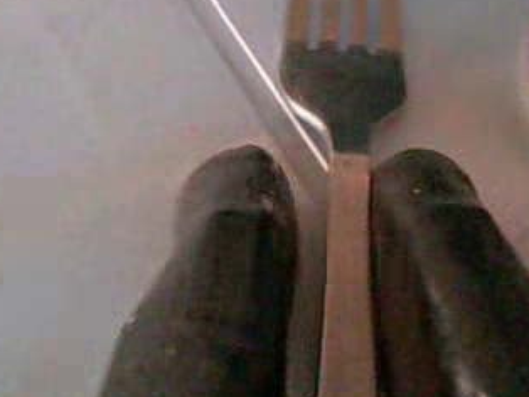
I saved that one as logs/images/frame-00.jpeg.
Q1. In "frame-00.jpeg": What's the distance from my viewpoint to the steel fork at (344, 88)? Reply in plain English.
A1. Close to 122 mm.

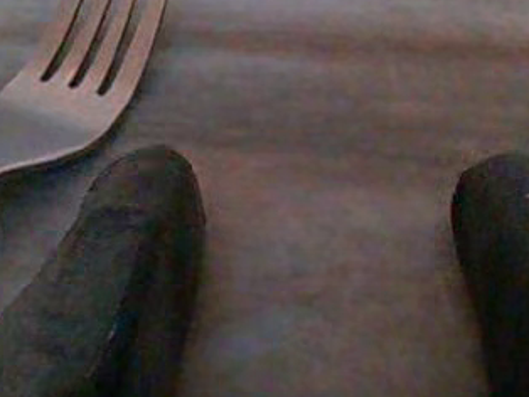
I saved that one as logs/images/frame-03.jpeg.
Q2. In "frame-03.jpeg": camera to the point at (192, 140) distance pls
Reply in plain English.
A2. 123 mm from the camera.

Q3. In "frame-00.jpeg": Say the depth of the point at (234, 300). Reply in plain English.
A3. It's about 66 mm away.

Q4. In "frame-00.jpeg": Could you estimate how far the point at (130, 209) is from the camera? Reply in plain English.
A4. Roughly 111 mm from the viewpoint.

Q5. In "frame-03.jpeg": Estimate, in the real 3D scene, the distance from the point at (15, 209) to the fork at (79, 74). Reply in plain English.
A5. It's about 33 mm.

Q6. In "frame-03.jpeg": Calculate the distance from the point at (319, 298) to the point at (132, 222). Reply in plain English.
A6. Straight line: 34 mm.

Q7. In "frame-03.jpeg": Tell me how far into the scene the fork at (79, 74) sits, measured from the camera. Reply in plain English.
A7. Somewhere near 130 mm.

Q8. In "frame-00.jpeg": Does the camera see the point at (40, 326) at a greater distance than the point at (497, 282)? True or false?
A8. True

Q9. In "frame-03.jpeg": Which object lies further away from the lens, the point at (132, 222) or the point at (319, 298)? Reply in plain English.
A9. The point at (319, 298) is the farther one.

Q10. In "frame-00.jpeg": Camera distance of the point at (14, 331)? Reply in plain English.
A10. 101 mm.

